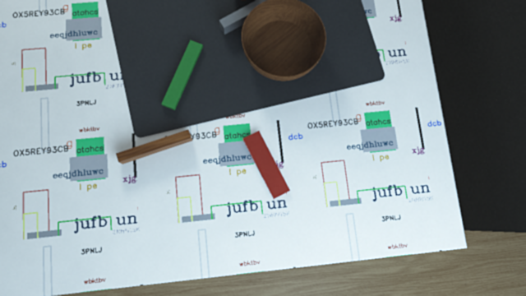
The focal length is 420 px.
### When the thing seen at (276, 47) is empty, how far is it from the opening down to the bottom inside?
4.2 cm.

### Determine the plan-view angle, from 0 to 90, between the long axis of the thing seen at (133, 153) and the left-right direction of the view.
20°.

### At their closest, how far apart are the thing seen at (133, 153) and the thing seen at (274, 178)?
7.0 cm.

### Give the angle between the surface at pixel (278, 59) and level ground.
0°.

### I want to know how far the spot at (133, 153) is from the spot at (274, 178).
19.5 cm.

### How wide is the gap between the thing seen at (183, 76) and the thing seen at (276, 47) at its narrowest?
6.1 cm.

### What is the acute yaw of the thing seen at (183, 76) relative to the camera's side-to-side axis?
69°.

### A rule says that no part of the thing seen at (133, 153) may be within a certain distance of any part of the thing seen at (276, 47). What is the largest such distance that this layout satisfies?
12.4 cm.

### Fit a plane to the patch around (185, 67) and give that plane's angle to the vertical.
90°.

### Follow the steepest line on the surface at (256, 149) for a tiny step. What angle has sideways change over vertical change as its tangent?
90°.

